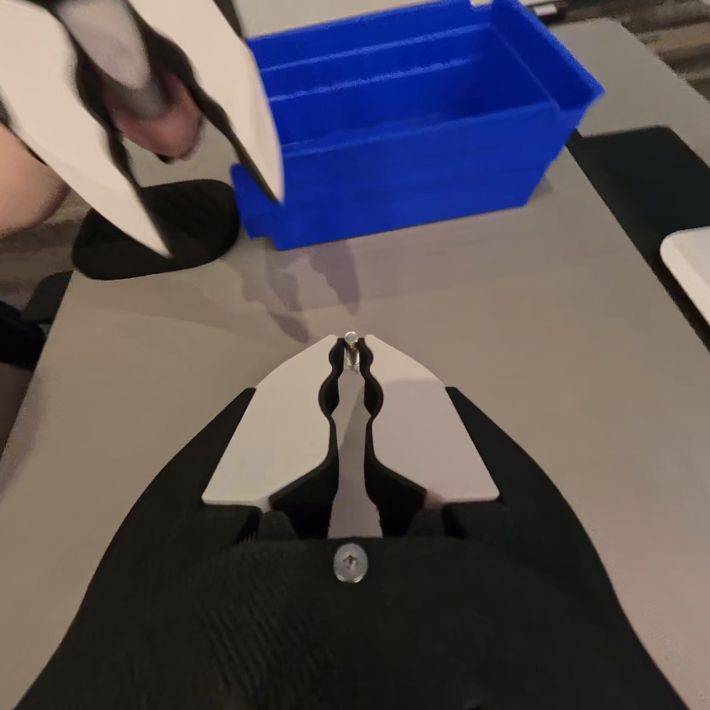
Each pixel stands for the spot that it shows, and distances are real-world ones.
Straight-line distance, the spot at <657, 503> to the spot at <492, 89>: 42.1 centimeters.
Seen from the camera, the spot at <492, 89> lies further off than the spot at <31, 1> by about 23.2 centimeters.
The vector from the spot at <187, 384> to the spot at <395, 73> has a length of 41.5 centimeters.
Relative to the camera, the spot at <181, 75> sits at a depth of 12.0 centimeters.
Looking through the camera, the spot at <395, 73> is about 34.9 centimeters away.
